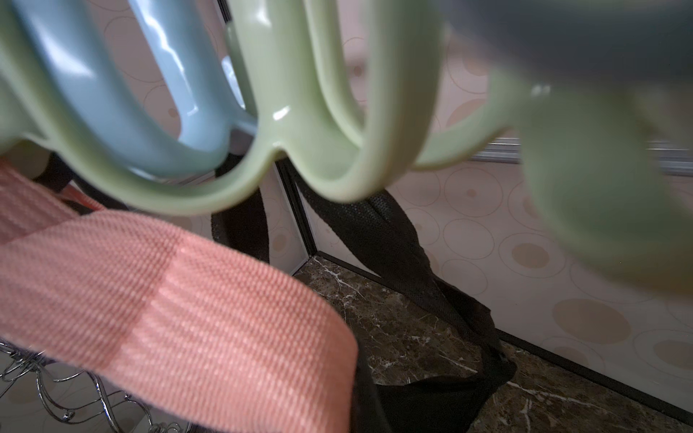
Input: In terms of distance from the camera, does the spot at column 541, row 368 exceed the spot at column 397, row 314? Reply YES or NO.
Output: NO
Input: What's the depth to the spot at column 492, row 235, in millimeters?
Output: About 491 mm from the camera.
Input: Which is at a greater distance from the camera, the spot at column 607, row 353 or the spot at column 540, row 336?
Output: The spot at column 540, row 336 is the farther one.
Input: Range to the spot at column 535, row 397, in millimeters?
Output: Estimated at 465 mm.
